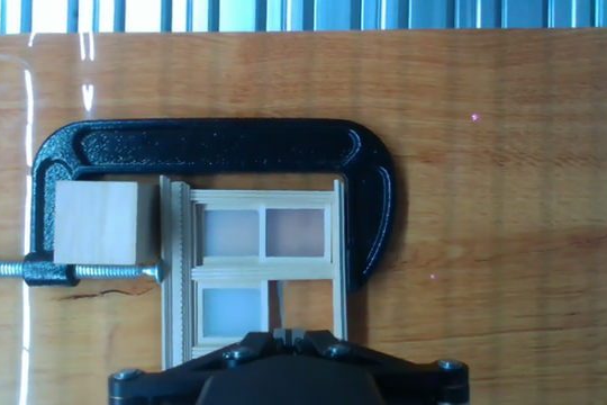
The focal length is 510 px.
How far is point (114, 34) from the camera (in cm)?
43.2
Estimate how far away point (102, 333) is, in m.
0.43
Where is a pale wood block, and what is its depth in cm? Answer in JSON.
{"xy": [106, 209], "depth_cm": 37.3}
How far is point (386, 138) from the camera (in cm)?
42.8
